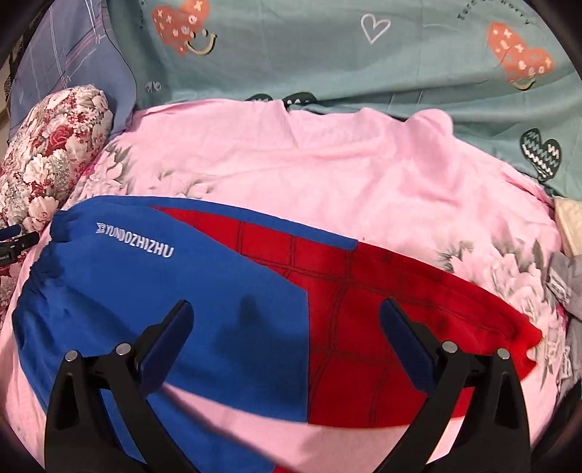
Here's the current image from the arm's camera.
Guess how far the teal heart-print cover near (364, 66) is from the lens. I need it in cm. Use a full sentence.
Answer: From where the picture was taken, the teal heart-print cover near (364, 66) is about 25.0 cm away.
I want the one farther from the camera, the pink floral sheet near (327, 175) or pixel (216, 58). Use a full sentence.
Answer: Between the pink floral sheet near (327, 175) and pixel (216, 58), the more distant from the lens is pixel (216, 58).
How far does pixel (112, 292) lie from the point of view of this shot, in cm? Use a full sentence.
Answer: The distance from the camera to pixel (112, 292) is 17.3 cm.
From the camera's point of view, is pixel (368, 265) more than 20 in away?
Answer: No.
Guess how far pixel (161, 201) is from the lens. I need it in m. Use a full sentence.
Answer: The range from the camera to pixel (161, 201) is 0.223 m.
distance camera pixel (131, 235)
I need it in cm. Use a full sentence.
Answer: In camera coordinates, pixel (131, 235) has a depth of 20.3 cm.
